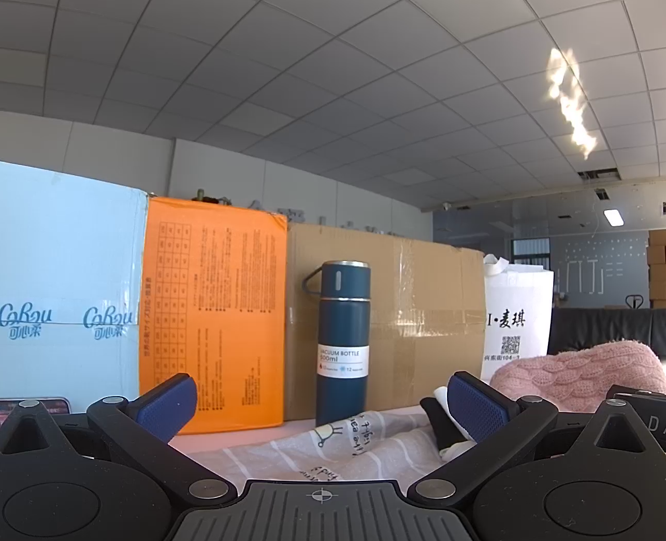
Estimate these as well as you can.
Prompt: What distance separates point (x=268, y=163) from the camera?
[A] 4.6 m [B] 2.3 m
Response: [A]

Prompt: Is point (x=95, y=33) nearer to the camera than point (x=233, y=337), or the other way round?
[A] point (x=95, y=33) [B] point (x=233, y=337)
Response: [B]

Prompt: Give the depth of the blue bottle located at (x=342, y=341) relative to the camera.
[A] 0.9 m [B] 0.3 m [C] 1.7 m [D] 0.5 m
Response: [D]

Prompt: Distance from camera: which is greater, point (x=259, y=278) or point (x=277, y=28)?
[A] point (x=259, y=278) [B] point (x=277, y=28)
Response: [B]

